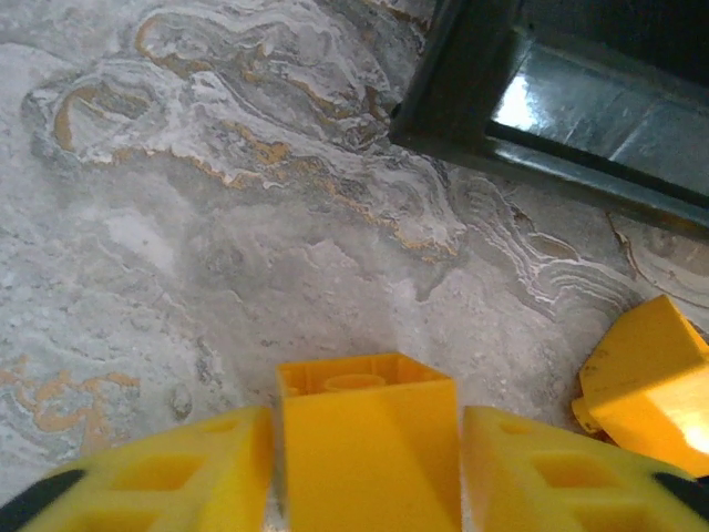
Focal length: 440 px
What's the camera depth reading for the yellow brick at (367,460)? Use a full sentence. The camera's distance to the yellow brick at (367,460) comes out to 77 millimetres.
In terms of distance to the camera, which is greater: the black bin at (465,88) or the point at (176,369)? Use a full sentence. Comparing how far the black bin at (465,88) and the point at (176,369) are from the camera, the farther is the point at (176,369).
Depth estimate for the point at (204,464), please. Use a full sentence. The picture puts the point at (204,464) at a depth of 67 millimetres.
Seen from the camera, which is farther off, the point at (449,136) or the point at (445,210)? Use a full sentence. Out of the point at (449,136) and the point at (445,210), the one further from the camera is the point at (445,210).
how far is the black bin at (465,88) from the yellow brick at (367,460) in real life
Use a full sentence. The yellow brick at (367,460) and the black bin at (465,88) sit about 67 millimetres from each other.
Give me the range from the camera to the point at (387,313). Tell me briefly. The depth of the point at (387,313) is 110 millimetres.
